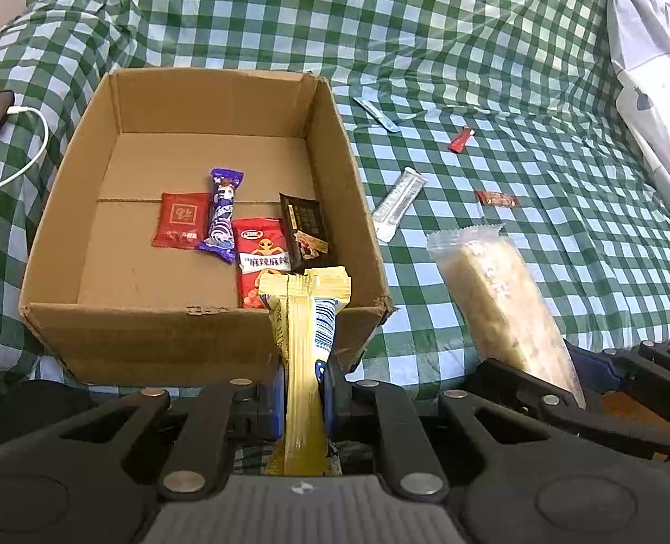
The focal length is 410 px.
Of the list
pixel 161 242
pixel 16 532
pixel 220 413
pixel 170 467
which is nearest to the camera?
pixel 16 532

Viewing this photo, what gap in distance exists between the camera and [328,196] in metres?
0.44

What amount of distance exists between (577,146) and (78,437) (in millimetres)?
985

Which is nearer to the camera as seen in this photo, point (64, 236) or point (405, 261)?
point (64, 236)

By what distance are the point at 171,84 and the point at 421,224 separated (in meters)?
0.37

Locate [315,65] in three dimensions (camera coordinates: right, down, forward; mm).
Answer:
(-29, -367, 653)

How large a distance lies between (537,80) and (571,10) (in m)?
0.22

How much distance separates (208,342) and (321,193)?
0.24m

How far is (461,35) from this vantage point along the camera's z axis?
69.5 centimetres

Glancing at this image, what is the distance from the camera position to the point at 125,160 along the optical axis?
1.434 feet

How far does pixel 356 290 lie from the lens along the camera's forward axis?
35.4 centimetres

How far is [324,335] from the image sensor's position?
0.475 feet

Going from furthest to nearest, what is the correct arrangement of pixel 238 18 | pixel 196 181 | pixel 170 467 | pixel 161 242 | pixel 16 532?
1. pixel 238 18
2. pixel 196 181
3. pixel 161 242
4. pixel 170 467
5. pixel 16 532

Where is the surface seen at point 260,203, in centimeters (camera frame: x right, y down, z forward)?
(-8.4, -7.8, 44.9)

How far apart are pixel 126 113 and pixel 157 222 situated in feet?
0.57

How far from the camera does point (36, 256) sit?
0.24m

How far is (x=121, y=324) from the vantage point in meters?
0.24

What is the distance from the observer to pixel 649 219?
69.5cm

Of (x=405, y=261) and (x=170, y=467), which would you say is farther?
(x=405, y=261)

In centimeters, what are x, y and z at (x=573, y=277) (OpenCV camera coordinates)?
(35.9, 0.9, 53.1)

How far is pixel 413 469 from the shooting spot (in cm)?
6.3

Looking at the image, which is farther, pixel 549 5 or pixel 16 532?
pixel 549 5

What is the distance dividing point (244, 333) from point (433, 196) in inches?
15.07
